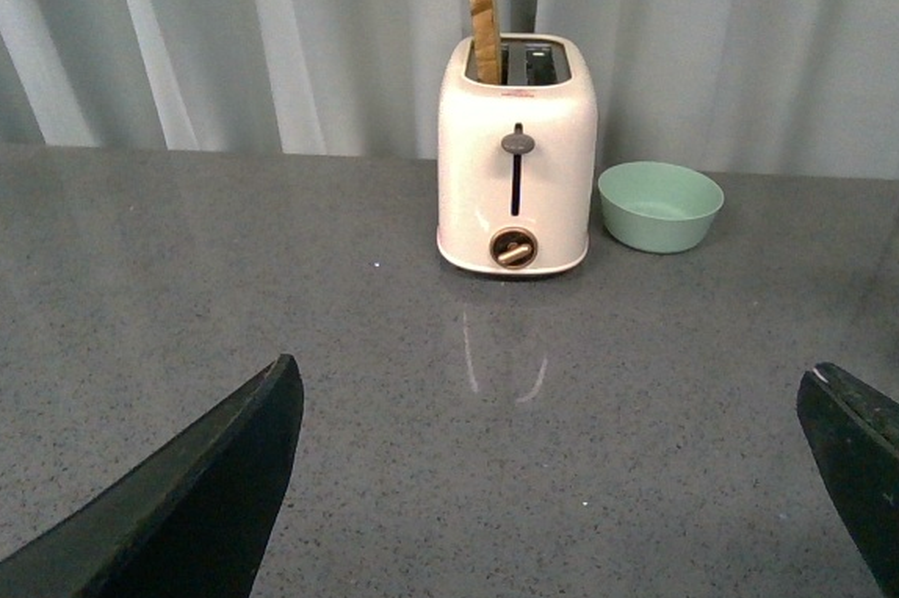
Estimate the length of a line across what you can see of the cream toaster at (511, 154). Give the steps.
True size ≈ 12.4 cm
Edge pixels: (437, 154), (594, 154)
Apparent size = 594 − 437 = 157 px
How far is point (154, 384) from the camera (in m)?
0.439
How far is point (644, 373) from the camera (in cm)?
45.4
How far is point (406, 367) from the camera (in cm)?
45.8
